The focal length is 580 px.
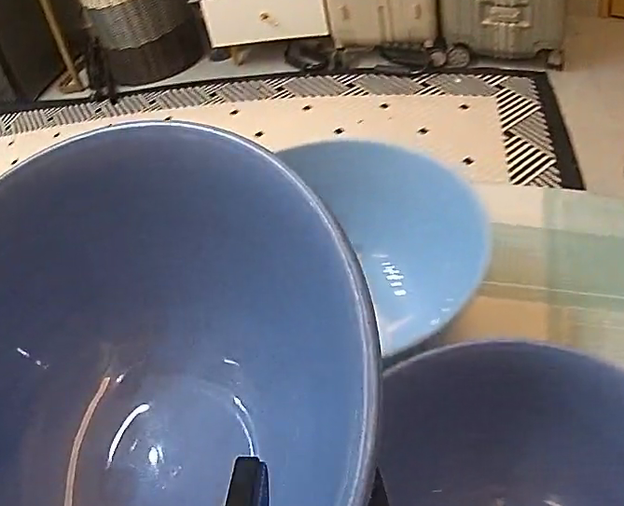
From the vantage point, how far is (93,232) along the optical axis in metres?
0.180

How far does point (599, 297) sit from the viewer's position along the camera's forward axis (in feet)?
1.203

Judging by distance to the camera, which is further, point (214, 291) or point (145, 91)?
point (145, 91)

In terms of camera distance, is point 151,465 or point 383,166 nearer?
point 151,465

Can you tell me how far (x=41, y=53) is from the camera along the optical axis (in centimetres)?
188.6

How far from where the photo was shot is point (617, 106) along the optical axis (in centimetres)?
140.5

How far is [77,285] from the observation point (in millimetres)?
187

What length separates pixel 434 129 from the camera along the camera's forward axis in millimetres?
1392

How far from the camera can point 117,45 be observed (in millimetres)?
1727

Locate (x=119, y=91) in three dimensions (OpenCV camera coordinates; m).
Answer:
(-0.645, -0.566, 1.831)

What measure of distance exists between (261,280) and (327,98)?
1474 mm

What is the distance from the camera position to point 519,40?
5.048ft

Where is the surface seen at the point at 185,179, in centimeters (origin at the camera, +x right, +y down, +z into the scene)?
(-3.6, -2.2, 16.3)

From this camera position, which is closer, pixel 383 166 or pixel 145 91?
pixel 383 166

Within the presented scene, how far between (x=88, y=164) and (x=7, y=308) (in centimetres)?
6.0

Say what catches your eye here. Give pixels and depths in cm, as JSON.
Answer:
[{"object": "patterned rug", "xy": [368, 102], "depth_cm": 151.9}, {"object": "lighter blue bowl", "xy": [406, 242], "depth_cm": 36.5}, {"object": "large blue bowl", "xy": [107, 363], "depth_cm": 19.5}]

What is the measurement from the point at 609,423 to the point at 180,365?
19.1 centimetres

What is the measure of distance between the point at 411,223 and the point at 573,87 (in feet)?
4.598
